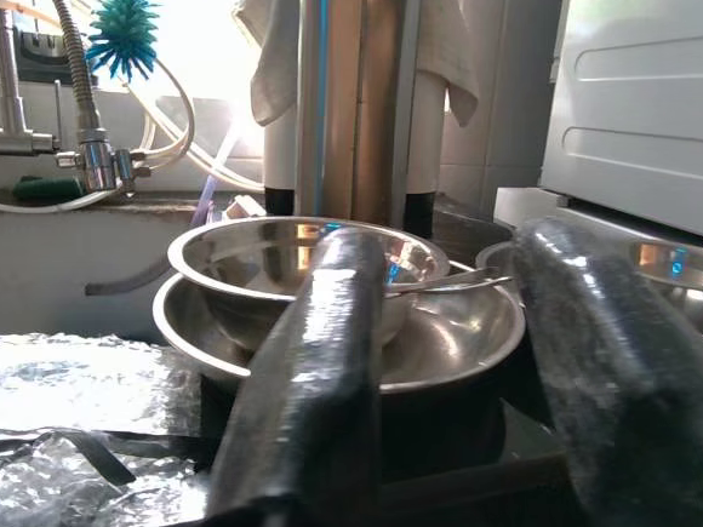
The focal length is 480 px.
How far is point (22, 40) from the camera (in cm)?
54.3
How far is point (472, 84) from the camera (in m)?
0.56
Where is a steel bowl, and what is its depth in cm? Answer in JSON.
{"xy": [249, 264], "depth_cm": 28.2}
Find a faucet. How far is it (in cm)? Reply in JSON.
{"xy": [99, 166], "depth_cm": 41.9}
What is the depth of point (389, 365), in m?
0.24
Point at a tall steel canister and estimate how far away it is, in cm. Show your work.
Pixel: (359, 18)
Opposite edges: (299, 95), (411, 102)
Size in pixels = sqrt((411 - 299)^2 + (102 - 95)^2) = 112 px
Real size: about 10.2 cm
Depth = focal length * real size / size in pixels = 480 * 10.2 / 112 = 43.7 cm
